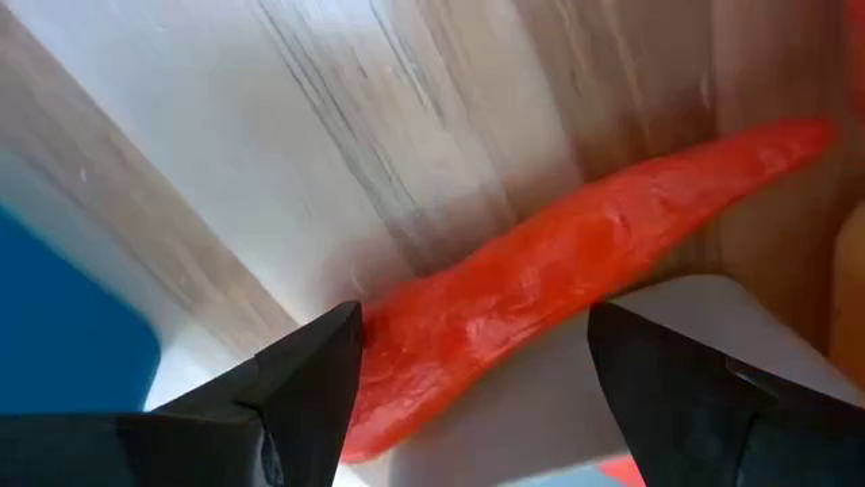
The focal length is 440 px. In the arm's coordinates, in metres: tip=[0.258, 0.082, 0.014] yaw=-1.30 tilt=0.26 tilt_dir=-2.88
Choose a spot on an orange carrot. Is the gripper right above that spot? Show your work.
Orange carrot: at (454, 319)
Where the gripper would land: (477, 324)
Error right in the image ≈ -0.006 m
Error up in the image ≈ 0.001 m
Image right, in the arm's axes = (cos(yaw), sin(yaw)) = (cos(-1.30), sin(-1.30)) = (0.267, -0.964)
Image up, in the arm's axes = (-sin(yaw), cos(yaw)) = (0.964, 0.267)
Move = error right × image right + error up × image up = -0.006 × (0.267, -0.964) + 0.001 × (0.964, 0.267) = (-0.001, 0.006) m
Goal = tip + move = (0.258, 0.082) + (-0.001, 0.006) = (0.257, 0.088) m
Distance to move = √((-0.001)² + 0.006²) = 0.006 m
Lined up (within 0.02 m)? 0.006 < 0.02, so yes
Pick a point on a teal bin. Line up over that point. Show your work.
Teal bin: at (79, 345)
Where the gripper would land: (477, 324)
Error right in the image ≈ -0.106 m
Error up in the image ≈ -0.009 m
Image right, in the arm's axes = (cos(yaw), sin(yaw)) = (cos(-1.30), sin(-1.30)) = (0.267, -0.964)
Image up, in the arm's axes = (-sin(yaw), cos(yaw)) = (0.964, 0.267)
Move = error right × image right + error up × image up = -0.106 × (0.267, -0.964) + (-0.009) × (0.964, 0.267) = (-0.037, 0.100) m
Goal = tip + move = (0.258, 0.082) + (-0.037, 0.100) = (0.221, 0.182) m
Distance to move = √((-0.037)² + 0.100²) = 0.107 m
Already lined up (within 0.02 m)? 0.107 ≥ 0.02, so no
